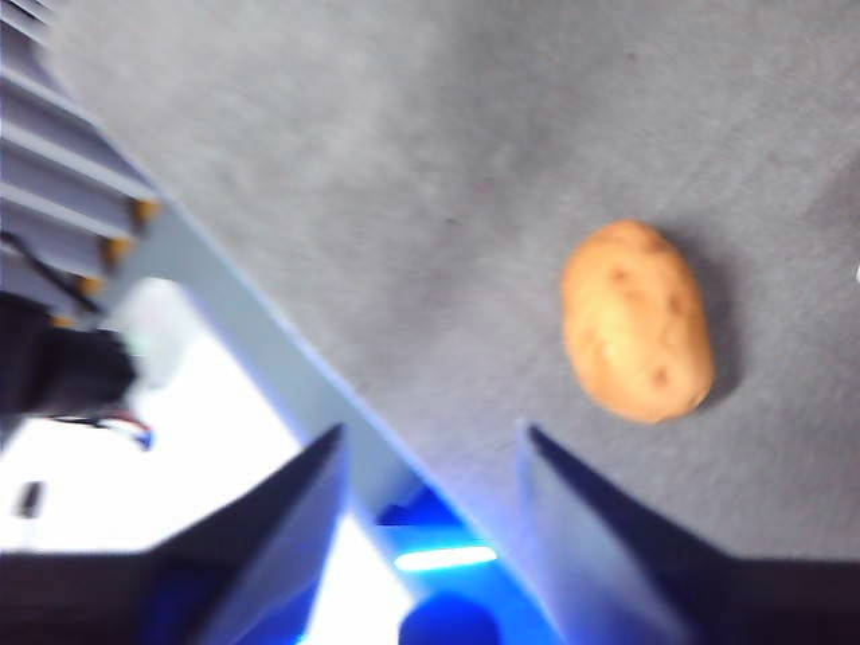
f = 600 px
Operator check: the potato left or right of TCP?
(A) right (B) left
A
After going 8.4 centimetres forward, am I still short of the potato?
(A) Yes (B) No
A
